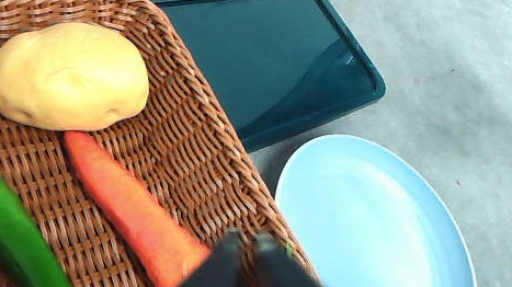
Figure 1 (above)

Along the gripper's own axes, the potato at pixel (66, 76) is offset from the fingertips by 10 cm left, 1 cm up and 16 cm forward.
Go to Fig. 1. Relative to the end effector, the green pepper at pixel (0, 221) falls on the left.
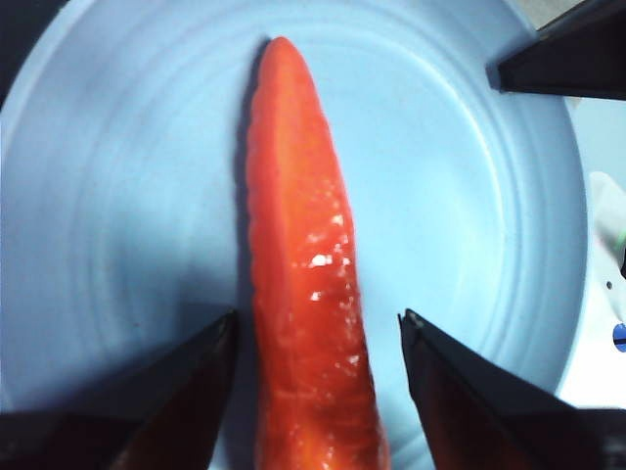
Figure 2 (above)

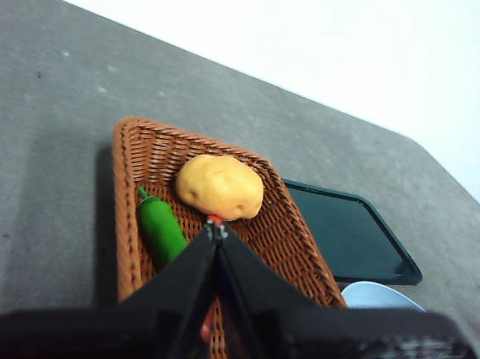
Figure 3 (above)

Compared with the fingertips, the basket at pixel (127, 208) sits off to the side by 7 cm left.
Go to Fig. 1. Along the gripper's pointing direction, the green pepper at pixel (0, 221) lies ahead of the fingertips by 11 cm.
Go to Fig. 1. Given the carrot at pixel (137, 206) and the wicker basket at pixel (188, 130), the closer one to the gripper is the carrot.
